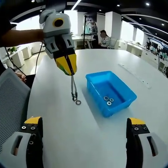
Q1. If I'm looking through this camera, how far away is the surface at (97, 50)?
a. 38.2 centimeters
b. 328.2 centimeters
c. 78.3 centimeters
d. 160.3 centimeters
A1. c.

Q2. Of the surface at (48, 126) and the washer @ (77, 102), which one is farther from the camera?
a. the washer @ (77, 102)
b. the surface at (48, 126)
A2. a.

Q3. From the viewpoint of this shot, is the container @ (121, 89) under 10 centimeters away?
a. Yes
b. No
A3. b.

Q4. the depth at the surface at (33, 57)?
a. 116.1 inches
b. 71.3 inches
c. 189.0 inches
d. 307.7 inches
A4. a.

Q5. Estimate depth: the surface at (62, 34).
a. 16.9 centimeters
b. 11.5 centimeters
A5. a.

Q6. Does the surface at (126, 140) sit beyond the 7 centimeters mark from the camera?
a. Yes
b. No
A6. a.

